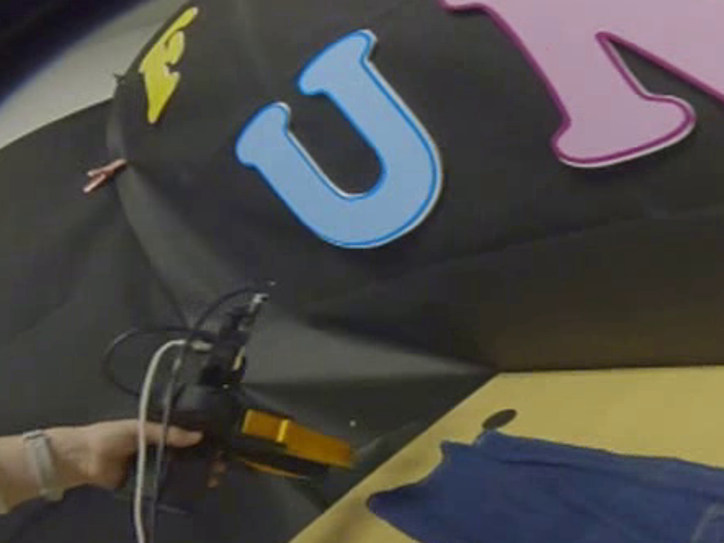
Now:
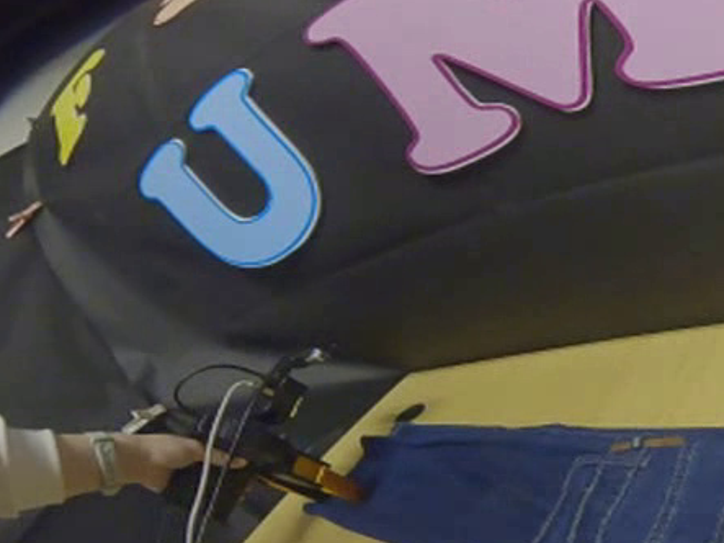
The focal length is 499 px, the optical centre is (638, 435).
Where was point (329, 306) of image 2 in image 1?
[430, 297]
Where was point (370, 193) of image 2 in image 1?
[500, 180]
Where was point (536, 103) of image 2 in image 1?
[716, 102]
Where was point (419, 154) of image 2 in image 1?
[567, 143]
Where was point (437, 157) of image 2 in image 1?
[588, 149]
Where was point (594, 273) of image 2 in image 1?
out of view
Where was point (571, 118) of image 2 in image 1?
out of view
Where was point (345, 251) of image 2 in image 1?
[461, 240]
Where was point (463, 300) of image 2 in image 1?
[585, 305]
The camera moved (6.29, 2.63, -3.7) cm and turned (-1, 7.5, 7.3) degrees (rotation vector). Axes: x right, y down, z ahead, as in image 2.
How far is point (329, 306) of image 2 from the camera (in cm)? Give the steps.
Same point in image 1: (430, 297)
Lens distortion: too large to triangulate
Depth ≈ 53.6 cm
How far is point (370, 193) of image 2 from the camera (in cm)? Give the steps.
Same point in image 1: (500, 180)
Lens distortion: too large to triangulate
Depth ≈ 38.1 cm
